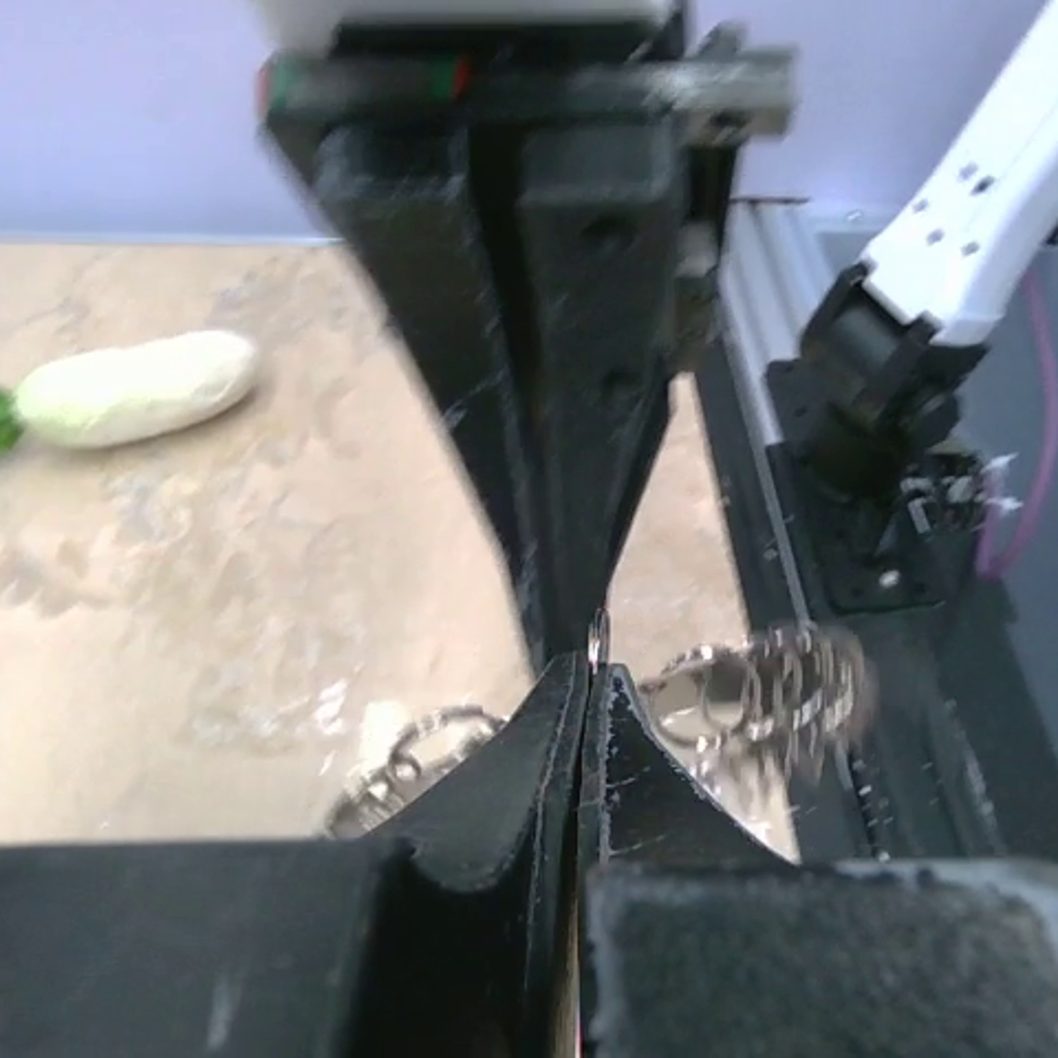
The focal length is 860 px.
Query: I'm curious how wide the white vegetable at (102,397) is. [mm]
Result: 53 mm
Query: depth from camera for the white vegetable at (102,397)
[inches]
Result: 18.7 in
